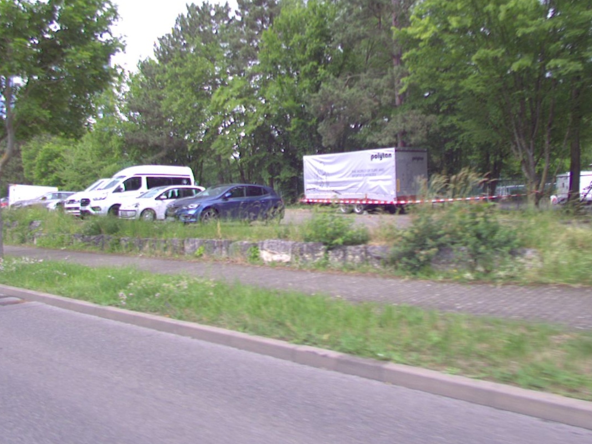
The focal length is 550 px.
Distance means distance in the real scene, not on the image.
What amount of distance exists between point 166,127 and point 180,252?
26.3 m

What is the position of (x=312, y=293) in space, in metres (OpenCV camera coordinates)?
(0.25, 1.03, 8.24)

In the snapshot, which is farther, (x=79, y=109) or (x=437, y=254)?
(x=79, y=109)

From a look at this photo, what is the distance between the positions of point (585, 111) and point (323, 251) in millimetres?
19234

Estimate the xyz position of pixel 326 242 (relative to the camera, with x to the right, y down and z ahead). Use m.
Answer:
(0.61, 0.40, 11.05)

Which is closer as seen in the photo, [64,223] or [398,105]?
[64,223]

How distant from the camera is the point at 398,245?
948 cm

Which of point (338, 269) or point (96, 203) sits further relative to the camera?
point (96, 203)

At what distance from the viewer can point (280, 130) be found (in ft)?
126

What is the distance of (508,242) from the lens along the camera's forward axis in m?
8.71

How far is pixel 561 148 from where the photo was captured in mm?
26342

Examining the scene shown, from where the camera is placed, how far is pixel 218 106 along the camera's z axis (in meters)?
35.5

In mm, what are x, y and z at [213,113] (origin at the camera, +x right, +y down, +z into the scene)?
(-5499, -7029, 36656)

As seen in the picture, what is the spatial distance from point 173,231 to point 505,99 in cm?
1468

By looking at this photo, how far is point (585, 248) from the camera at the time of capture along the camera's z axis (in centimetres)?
926

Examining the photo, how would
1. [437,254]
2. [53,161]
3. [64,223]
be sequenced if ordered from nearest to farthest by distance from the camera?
1. [437,254]
2. [64,223]
3. [53,161]

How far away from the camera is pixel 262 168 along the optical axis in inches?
1438

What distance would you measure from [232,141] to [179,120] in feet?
15.5

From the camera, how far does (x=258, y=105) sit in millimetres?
36069

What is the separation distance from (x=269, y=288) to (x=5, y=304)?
16.7 feet

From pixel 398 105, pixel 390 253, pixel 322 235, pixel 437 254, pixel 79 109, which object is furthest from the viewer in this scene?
pixel 398 105

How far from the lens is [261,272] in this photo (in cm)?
1126

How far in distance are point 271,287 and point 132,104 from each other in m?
34.9
